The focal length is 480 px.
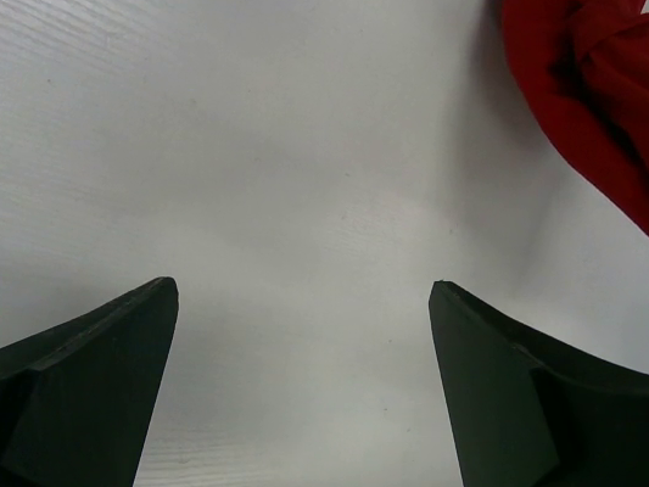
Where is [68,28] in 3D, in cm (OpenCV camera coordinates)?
(-10.7, -9.0, 19.4)

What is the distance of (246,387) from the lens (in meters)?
0.278

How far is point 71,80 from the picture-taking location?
0.650 feet

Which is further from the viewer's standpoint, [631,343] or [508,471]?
[631,343]

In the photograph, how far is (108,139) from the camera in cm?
21.1

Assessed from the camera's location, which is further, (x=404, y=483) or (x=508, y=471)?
(x=404, y=483)

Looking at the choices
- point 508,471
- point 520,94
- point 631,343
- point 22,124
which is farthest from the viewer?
point 631,343

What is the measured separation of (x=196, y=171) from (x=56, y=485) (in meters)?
0.173

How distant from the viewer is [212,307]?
0.839 ft

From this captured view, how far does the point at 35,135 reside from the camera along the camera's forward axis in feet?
0.640

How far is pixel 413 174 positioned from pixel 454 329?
20.9 centimetres

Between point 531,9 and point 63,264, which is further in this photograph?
point 531,9

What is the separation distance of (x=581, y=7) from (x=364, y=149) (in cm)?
16.4

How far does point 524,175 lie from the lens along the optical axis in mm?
388

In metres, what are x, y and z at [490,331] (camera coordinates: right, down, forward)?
(0.034, 0.018, 0.099)

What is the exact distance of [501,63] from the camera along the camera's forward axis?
34.6 cm

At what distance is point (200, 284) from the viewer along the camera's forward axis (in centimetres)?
24.9

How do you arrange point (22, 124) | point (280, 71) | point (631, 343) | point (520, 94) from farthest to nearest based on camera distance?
point (631, 343)
point (520, 94)
point (280, 71)
point (22, 124)

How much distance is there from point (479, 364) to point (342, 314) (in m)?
0.205

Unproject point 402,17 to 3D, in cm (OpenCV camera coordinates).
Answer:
(4.8, -13.8, 28.8)

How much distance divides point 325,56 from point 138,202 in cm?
13.0

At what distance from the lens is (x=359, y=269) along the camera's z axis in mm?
308

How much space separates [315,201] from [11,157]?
0.498 ft
